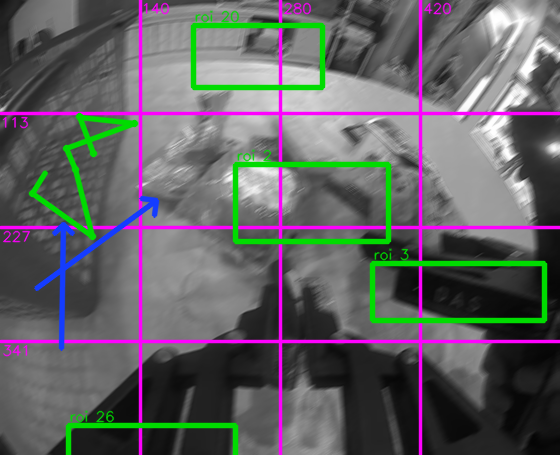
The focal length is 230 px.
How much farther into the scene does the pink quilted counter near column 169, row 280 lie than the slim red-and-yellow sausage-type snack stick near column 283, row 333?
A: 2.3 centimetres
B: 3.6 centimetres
B

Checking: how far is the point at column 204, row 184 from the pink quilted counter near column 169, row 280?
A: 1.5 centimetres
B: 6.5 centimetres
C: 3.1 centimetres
B

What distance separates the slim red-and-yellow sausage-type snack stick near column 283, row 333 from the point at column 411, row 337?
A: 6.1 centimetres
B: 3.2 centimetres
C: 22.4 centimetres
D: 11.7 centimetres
D

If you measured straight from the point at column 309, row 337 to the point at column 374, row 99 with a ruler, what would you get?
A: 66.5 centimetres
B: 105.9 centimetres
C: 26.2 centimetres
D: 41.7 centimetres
D

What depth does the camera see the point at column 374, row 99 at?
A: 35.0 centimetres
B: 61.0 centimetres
A

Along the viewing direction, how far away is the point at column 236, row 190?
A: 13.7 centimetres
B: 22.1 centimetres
A

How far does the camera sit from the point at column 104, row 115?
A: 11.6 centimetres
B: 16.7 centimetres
A

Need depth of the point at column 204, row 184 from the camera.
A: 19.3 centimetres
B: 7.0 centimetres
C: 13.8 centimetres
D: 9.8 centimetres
C

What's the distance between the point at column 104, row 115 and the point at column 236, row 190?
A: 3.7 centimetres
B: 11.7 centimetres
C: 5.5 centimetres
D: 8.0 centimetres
B

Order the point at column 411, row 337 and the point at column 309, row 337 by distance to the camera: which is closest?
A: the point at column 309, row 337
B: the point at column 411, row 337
A

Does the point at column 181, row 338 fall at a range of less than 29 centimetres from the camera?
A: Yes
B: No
A

